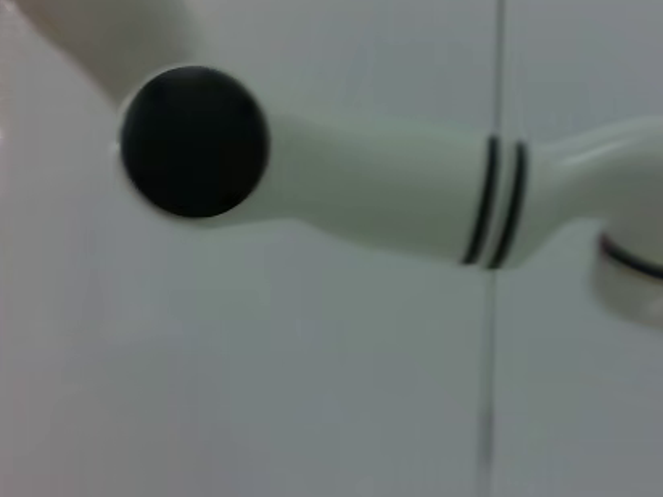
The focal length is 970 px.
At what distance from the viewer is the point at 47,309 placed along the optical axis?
67.1 cm

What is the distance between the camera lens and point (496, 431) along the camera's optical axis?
68.5 cm

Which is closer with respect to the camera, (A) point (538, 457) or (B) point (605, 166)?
(B) point (605, 166)

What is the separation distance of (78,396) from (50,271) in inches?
3.42

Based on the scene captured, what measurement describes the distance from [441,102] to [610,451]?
0.279 metres

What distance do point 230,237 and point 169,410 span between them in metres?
0.127

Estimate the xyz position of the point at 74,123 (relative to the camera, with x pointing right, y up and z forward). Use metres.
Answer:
(-0.173, 0.085, 0.680)

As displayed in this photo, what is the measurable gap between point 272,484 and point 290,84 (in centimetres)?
27.9

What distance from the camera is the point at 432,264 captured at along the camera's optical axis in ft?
2.253

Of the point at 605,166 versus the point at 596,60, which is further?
the point at 596,60

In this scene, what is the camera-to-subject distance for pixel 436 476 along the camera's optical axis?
679 millimetres

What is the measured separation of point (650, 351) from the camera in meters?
0.696

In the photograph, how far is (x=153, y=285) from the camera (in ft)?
2.217

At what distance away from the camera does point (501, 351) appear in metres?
0.688

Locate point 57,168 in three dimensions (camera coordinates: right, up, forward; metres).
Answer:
(-0.185, 0.054, 0.677)

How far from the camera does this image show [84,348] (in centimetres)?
67.1

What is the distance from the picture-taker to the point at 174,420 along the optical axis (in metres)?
0.671

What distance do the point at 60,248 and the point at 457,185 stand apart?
365mm

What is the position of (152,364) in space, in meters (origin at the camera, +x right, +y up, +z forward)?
(-0.123, -0.080, 0.673)

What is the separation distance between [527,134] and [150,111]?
0.399m
